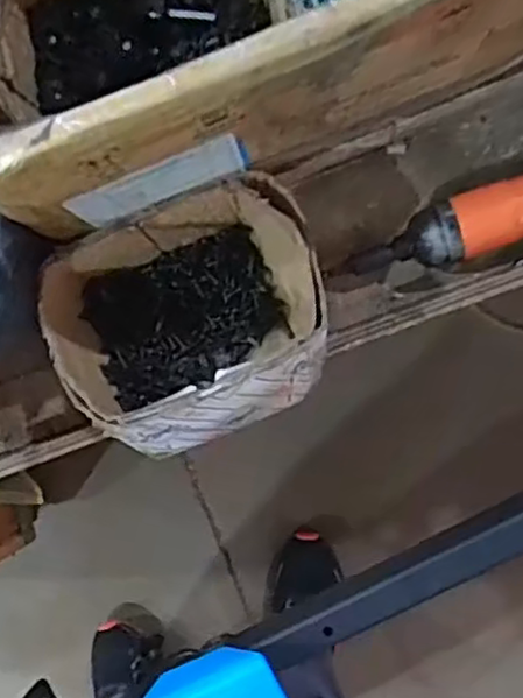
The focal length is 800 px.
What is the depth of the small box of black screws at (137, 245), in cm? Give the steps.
Edges: (54, 371), (318, 264)
True size ~ 18.8 cm
Apparent size = sqrt((318 - 54)**2 + (371 - 264)**2) = 285 px
Distance = focal length * true size / apparent size = 800 * 18.8 / 285 = 52.8 cm
